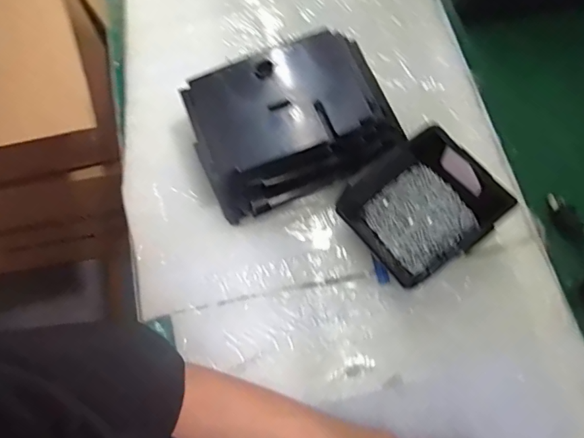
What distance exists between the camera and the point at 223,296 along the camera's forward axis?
0.503 meters

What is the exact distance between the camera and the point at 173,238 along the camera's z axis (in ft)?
1.730

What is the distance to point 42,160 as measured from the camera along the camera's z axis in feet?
2.774

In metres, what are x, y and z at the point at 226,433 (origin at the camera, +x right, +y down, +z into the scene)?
(-0.060, 0.196, 0.430)

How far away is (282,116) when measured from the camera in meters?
0.492

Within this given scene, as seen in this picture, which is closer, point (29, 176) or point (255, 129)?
point (255, 129)

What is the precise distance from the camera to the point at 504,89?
677mm

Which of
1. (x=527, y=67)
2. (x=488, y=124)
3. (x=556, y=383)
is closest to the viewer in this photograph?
(x=556, y=383)

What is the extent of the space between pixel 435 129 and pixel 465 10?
0.269 m

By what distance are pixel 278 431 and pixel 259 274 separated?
0.516 ft

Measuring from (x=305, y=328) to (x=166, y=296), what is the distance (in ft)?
0.503

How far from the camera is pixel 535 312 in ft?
1.561

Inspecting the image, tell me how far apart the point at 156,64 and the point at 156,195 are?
0.183 m

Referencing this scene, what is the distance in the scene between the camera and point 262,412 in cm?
43.1

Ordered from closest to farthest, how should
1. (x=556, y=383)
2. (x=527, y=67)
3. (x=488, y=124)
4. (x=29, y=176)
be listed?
(x=556, y=383)
(x=488, y=124)
(x=527, y=67)
(x=29, y=176)

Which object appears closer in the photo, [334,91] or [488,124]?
[334,91]

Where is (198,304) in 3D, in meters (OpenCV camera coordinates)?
(-0.099, 0.091, 0.502)

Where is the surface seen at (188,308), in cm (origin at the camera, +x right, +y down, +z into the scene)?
(-11.0, 9.5, 50.2)

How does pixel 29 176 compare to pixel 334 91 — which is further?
pixel 29 176

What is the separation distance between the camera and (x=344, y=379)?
18.29 inches

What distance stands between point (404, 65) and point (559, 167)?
0.258 metres

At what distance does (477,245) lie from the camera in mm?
450

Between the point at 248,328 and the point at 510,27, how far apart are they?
0.533 metres
